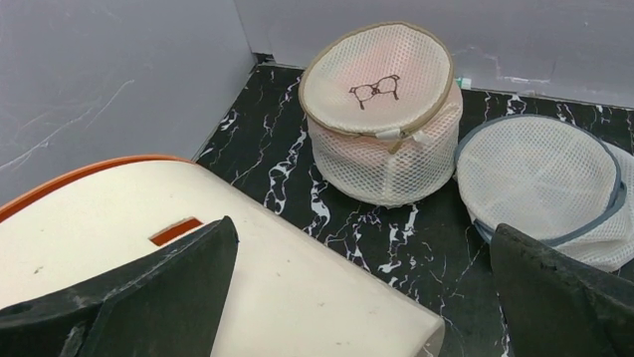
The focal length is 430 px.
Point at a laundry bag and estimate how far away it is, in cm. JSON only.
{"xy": [378, 91], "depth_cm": 46.1}
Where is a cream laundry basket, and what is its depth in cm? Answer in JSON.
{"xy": [328, 344], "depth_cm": 15.3}
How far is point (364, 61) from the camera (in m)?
0.48
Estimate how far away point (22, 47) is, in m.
0.35
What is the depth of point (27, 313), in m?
0.07
